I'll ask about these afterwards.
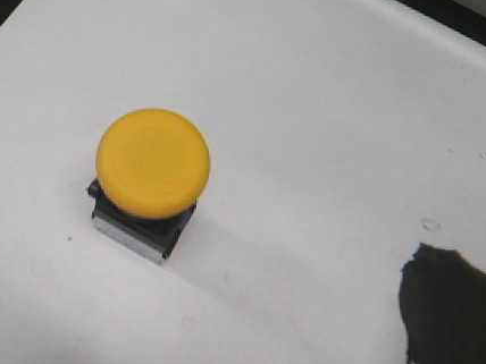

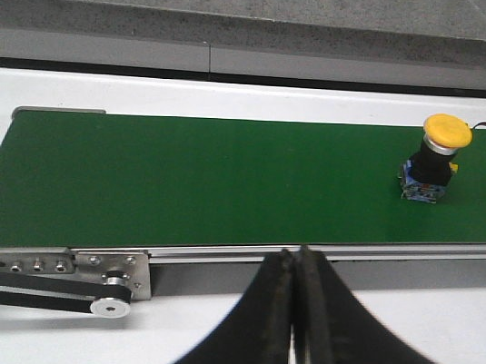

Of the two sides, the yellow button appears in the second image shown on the right.
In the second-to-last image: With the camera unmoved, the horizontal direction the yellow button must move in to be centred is right.
